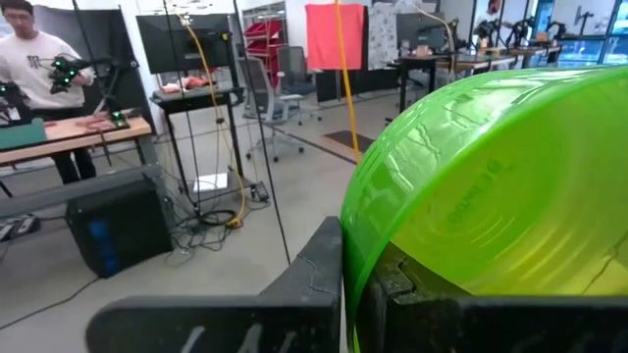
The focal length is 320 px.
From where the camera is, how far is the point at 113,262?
199.6 cm

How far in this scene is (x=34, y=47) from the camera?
85.32 inches

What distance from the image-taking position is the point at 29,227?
2124 millimetres

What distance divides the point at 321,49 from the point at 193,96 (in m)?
3.188

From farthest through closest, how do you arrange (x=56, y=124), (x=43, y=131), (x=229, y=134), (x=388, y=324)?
(x=229, y=134)
(x=56, y=124)
(x=43, y=131)
(x=388, y=324)

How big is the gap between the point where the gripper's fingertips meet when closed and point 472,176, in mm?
54

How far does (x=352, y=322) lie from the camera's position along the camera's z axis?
8.1 cm

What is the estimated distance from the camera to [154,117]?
114.03 inches

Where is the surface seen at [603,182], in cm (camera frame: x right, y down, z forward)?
(10.9, 0.1, 11.9)

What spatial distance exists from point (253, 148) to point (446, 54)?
8.038 ft

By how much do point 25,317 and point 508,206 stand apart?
2.448 meters

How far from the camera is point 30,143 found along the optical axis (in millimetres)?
1846

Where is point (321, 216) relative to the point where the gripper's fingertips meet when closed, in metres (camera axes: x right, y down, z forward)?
(0.026, 0.264, 2.392)

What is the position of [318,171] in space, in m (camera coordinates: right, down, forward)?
(0.017, -0.092, 3.244)

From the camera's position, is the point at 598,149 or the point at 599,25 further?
the point at 599,25

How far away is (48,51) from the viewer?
2.207 metres

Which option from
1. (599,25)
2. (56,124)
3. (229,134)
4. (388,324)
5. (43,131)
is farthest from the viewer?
(599,25)

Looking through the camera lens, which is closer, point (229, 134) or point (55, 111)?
point (55, 111)

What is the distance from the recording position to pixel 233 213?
2584 mm

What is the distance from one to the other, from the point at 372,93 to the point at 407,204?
569.8 cm

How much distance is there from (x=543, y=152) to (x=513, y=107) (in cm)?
6.4

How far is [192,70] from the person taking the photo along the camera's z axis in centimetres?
225.4

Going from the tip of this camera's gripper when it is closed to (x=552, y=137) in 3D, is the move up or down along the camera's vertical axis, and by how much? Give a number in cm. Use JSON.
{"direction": "up", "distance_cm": 3.4}

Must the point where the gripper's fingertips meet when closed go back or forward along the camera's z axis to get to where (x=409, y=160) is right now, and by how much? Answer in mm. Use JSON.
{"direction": "back", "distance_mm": 30}

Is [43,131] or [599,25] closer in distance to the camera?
[43,131]

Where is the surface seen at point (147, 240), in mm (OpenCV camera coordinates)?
(-1114, 399, 2082)

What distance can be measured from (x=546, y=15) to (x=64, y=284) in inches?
244.83
